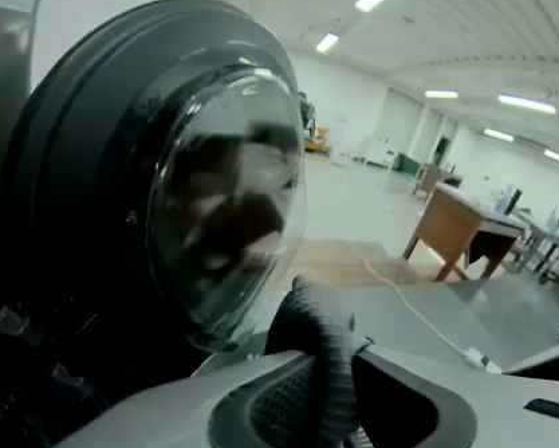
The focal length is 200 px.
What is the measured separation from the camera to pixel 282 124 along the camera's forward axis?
24.9 cm

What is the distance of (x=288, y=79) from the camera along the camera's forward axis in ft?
0.839

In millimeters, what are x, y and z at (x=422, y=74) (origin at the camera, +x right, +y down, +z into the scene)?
(3032, -3647, 3411)

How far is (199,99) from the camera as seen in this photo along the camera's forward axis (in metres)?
0.132

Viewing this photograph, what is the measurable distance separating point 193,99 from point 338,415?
204 millimetres

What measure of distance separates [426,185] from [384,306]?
3.711 meters

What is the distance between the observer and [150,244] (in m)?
0.122

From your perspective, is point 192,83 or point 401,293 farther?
point 401,293

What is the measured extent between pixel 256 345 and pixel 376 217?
2303 millimetres

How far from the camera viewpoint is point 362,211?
2.384 meters

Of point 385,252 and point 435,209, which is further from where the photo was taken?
point 385,252

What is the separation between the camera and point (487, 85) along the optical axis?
227.7 centimetres

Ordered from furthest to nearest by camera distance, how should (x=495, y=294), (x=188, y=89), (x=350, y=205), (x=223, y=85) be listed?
(x=350, y=205) → (x=495, y=294) → (x=223, y=85) → (x=188, y=89)

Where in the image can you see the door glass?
(223, 227)

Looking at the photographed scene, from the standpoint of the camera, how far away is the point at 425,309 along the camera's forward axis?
0.677 meters

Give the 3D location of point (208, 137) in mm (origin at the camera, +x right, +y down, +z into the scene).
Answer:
(-54, -63, 148)

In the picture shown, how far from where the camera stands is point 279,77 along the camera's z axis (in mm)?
219

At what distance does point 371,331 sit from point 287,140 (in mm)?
657
